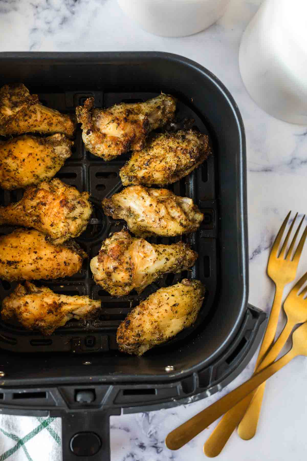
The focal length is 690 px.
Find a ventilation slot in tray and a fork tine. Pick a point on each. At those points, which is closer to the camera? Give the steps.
Ventilation slot in tray: pixel (29, 395), depth ≈ 52.5 cm
Fork tine: pixel (279, 236), depth ≈ 62.3 cm
Depths: 52.5 < 62.3
Closer: ventilation slot in tray
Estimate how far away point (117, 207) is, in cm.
59.6
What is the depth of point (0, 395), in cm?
51.9
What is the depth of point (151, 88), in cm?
60.5
